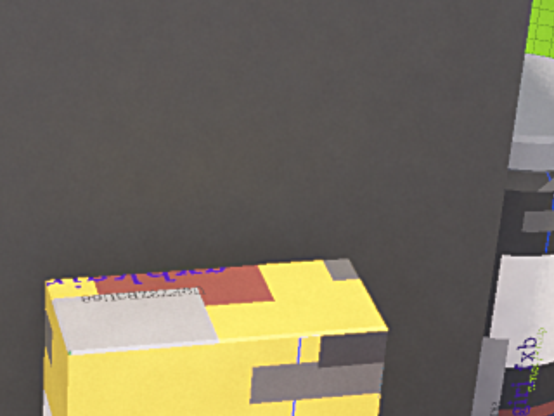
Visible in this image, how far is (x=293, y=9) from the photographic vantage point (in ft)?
1.916

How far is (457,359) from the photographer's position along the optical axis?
662 millimetres

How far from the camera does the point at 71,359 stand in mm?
550

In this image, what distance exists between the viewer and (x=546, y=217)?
774 mm
